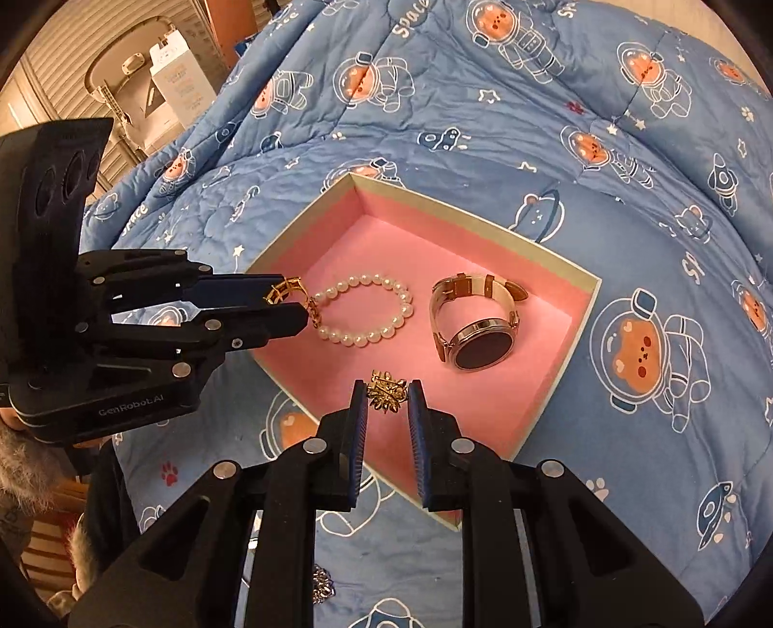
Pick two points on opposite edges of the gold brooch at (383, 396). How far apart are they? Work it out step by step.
Actual size ≈ 1.5 cm
Edges: (378, 410), (392, 377)
Size in pixels = √((392 − 378)² + (410 − 377)²) = 36 px
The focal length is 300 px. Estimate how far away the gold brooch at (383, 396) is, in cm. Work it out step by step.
Depth = focal length × actual size ÷ size in pixels = 300 × 1.5 ÷ 36 = 12.5 cm
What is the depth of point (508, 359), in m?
0.173
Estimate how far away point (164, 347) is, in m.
0.086
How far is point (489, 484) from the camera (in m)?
0.062
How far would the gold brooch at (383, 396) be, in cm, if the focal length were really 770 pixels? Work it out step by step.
Depth = focal length × actual size ÷ size in pixels = 770 × 1.5 ÷ 36 = 32.1 cm
